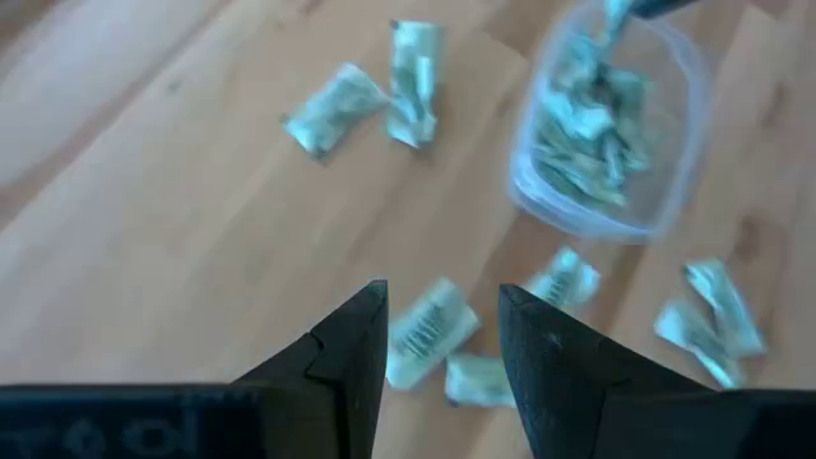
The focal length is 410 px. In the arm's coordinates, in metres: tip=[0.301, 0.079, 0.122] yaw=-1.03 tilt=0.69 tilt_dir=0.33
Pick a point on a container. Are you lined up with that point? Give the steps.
Container: pixel (655, 51)
Where the gripper would land if it went straight down: (393, 338)
Error right in the image ~ 0.197 m
Error up in the image ~ 0.212 m
Image right, in the arm's axes = (cos(yaw), sin(yaw)) = (cos(-1.03), sin(-1.03)) = (0.515, -0.857)
Image up, in the arm's axes = (-sin(yaw), cos(yaw)) = (0.857, 0.515)
Move = error right * image right + error up * image up = 0.197 * (0.515, -0.857) + 0.212 * (0.857, 0.515) = (0.283, -0.060) m
Target = tip + move = (0.301, 0.079) + (0.283, -0.060) = (0.584, 0.019) m
Distance to move = sqrt(0.283**2 + (-0.060)**2) = 0.289 m
Lined up (within 0.02 m)? 0.289 >= 0.02, so no
